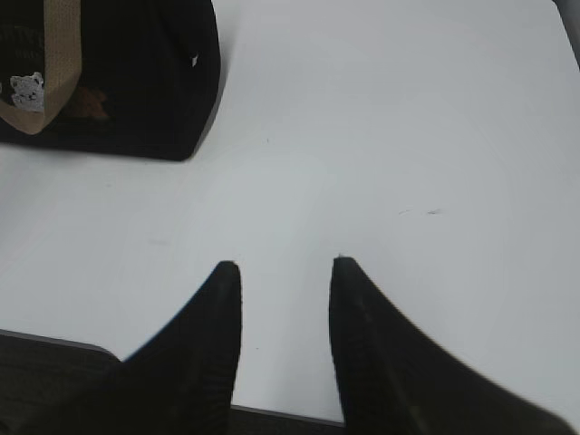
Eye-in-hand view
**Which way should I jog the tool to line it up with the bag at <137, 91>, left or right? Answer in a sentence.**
To grasp the bag at <137, 91>, the jaws have to slide left.

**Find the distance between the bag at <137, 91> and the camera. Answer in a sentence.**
The bag at <137, 91> sits 37.7 cm from the camera.

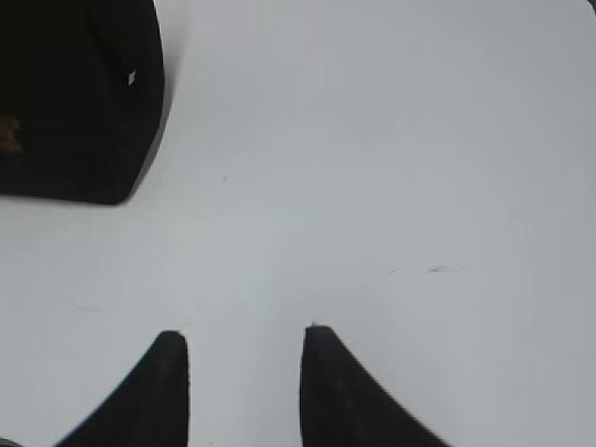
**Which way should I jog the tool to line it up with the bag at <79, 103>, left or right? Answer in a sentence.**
To grasp the bag at <79, 103>, the jaws have to slide left.

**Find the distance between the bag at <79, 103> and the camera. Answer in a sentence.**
The bag at <79, 103> sits 37.0 cm from the camera.

